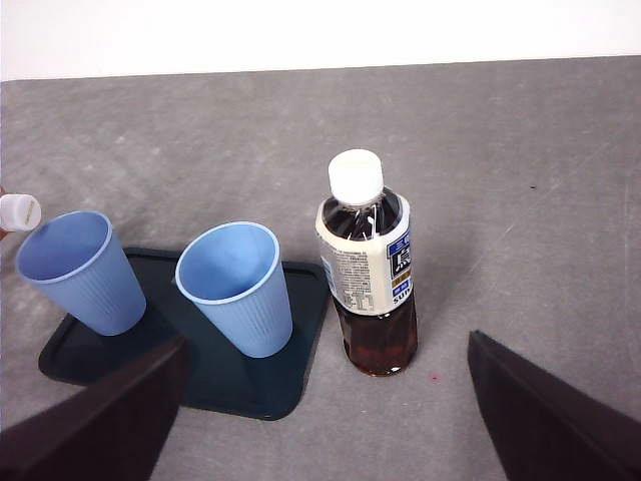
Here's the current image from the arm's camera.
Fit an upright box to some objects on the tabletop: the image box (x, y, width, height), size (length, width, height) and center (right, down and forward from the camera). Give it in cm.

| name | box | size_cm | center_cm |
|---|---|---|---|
| brown bottle | [316, 149, 101, 227] | [5.7, 4.3, 20.6] | [3.6, 3.4, 32.0] |

